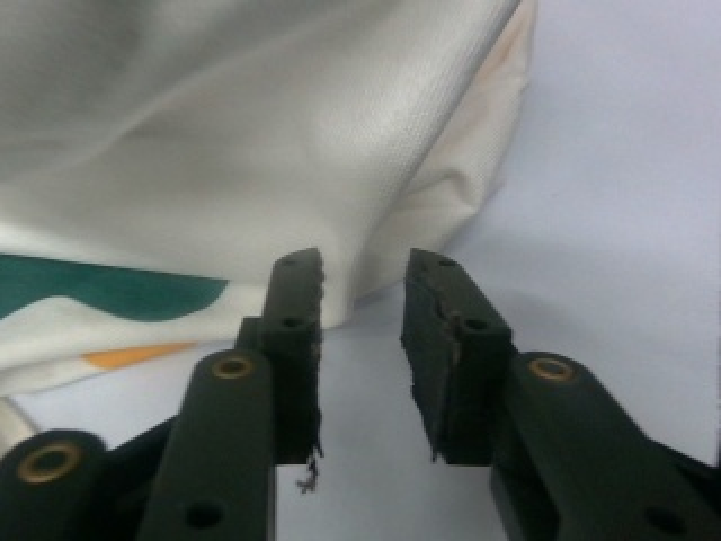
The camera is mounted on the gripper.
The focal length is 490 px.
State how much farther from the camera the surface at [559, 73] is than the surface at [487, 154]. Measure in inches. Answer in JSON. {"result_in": 1.6}
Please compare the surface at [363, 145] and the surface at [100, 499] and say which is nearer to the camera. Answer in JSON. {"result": "surface at [100, 499]"}
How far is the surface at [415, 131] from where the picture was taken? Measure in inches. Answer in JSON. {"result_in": 4.6}
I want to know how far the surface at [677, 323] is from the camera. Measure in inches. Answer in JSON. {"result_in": 6.1}
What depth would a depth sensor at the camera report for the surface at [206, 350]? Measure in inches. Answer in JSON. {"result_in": 6.3}
